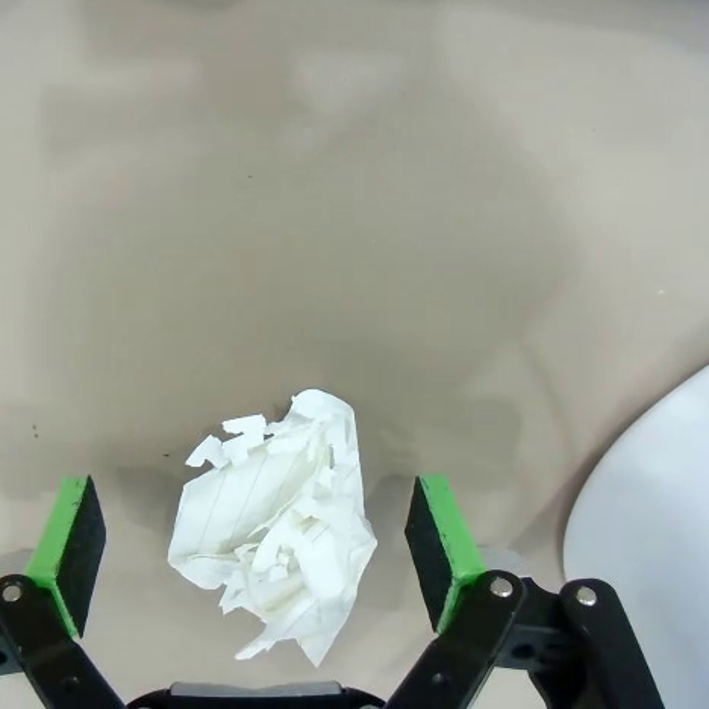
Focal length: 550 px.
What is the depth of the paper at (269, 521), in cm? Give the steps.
Actual size ≈ 5.3 cm
Opposite edges: (179, 504), (375, 543)
Size in the image = sqrt((375 - 179)^2 + (543 - 504)^2) = 200 px
Depth = focal length * actual size / size in the image = 550 * 5.3 / 200 = 14.6 cm
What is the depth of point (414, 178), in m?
0.116
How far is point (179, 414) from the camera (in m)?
0.137
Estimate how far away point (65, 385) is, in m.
0.132
